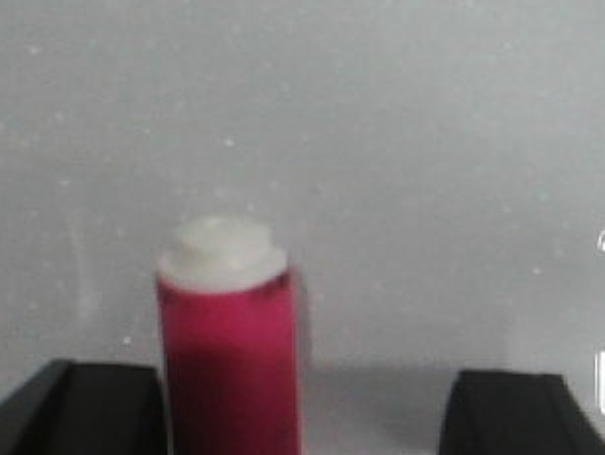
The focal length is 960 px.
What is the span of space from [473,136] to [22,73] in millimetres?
51

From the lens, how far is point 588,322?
116 millimetres

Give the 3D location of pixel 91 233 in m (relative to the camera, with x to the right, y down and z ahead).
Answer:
(-0.025, 0.001, 0.113)

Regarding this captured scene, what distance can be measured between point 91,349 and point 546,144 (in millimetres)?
59

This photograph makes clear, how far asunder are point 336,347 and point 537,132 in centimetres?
3.5

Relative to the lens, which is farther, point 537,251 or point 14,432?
point 537,251

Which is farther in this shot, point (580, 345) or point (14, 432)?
point (580, 345)

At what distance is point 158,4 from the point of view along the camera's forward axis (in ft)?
0.350

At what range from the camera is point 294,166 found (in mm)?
111

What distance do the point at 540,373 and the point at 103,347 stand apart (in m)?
0.052

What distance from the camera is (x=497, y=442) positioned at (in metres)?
0.099

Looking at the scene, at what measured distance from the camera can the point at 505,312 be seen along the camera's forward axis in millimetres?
116

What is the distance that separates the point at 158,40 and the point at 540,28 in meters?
0.043

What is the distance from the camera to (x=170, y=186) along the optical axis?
0.367 feet

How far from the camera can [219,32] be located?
0.107m

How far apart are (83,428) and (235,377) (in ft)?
0.055

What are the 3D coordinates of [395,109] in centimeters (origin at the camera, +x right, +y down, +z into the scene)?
(1.1, -1.3, 11.0)

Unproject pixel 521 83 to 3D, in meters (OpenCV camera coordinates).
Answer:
(0.025, -0.016, 0.109)

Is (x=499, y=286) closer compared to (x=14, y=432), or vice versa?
(x=14, y=432)

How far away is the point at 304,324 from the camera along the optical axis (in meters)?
0.116

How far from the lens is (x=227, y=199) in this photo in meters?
0.112
